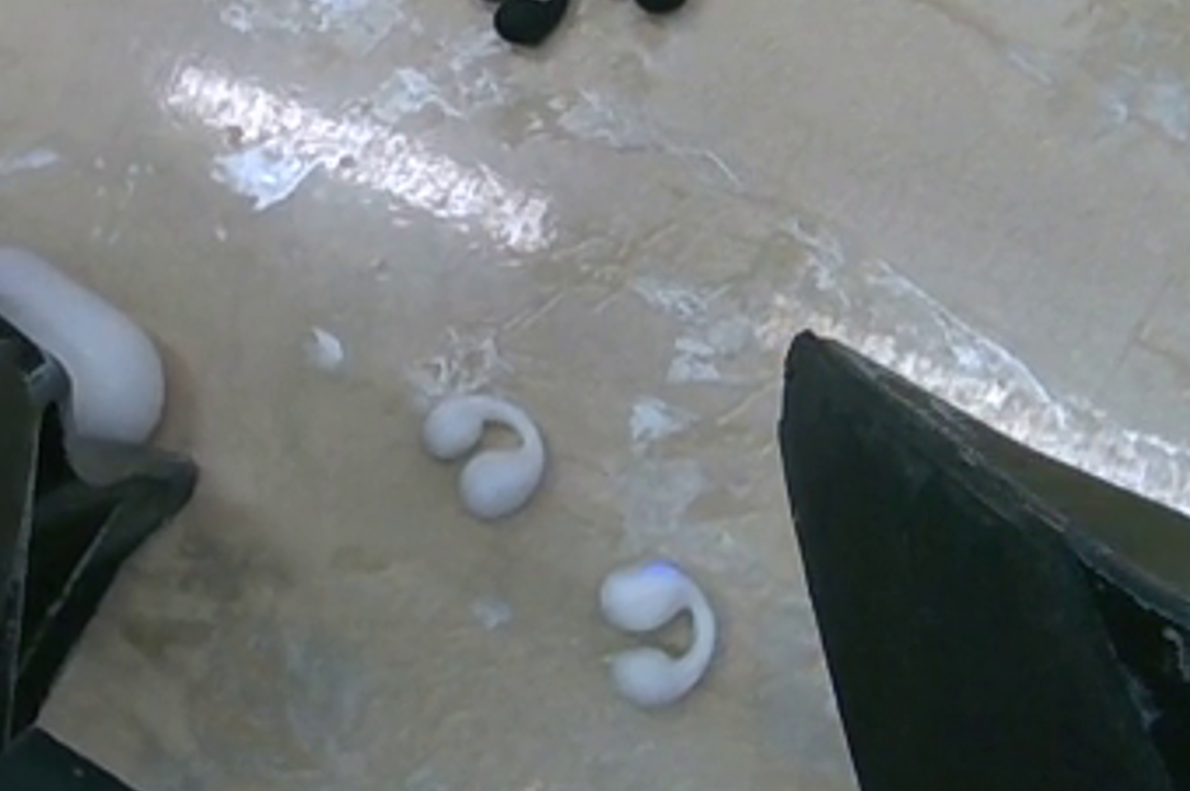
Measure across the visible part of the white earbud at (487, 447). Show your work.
Physical span ≈ 2.6 cm
Edge pixels: (455, 401), (525, 502)
Span in the image = √((525 - 455)² + (502 - 401)²) = 123 px
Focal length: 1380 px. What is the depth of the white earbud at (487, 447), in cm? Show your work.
Depth = focal length × physical span / span in the image = 1380 × 2.6 / 123 = 29.2 cm
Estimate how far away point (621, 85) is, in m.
0.321
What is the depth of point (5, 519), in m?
0.139
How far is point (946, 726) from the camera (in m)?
0.102
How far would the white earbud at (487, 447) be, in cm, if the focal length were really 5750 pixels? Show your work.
Depth = focal length × physical span / span in the image = 5750 × 2.6 / 123 = 121.5 cm
